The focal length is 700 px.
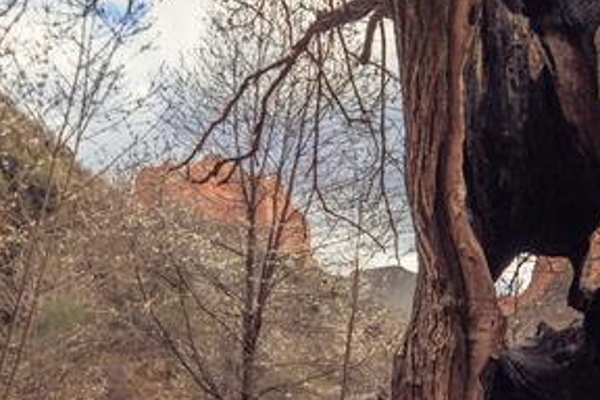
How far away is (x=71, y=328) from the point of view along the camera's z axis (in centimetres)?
1406

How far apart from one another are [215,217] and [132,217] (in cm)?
150

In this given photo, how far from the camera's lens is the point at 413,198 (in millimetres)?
2473

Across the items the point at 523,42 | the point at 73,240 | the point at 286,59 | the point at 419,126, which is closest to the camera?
the point at 419,126

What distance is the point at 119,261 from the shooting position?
13035 mm

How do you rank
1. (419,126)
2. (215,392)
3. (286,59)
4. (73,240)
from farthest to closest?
(73,240) > (215,392) > (286,59) > (419,126)

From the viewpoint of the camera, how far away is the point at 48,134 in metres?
10.5

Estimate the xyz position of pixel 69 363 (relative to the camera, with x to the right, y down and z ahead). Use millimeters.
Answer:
(-3990, 2835, 11894)

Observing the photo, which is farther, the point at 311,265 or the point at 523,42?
the point at 311,265

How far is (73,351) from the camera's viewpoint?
12325 mm

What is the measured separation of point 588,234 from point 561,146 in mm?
492

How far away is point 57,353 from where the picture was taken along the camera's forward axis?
1219 centimetres

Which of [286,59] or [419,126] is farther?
[286,59]

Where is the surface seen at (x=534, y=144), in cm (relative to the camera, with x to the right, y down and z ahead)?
(96, -22, 291)

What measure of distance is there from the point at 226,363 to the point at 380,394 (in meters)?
9.23

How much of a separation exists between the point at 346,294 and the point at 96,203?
17.1 feet

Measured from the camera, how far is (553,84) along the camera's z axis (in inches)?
110

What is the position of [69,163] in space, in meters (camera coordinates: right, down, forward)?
(-3.64, -0.57, 10.92)

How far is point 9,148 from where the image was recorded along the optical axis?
1060 cm

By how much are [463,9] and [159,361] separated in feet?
73.2

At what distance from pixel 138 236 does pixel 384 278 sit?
580 cm

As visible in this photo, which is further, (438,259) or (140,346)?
(140,346)

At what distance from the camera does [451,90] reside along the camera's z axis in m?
2.30
